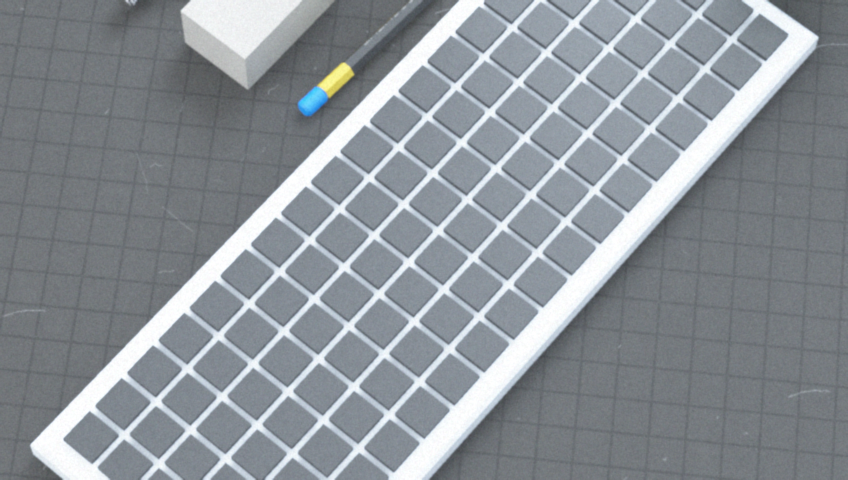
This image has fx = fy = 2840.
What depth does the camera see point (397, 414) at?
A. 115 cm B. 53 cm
A
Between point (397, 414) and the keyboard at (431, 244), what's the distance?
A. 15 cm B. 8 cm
B
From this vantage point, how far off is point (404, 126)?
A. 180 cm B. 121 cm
B
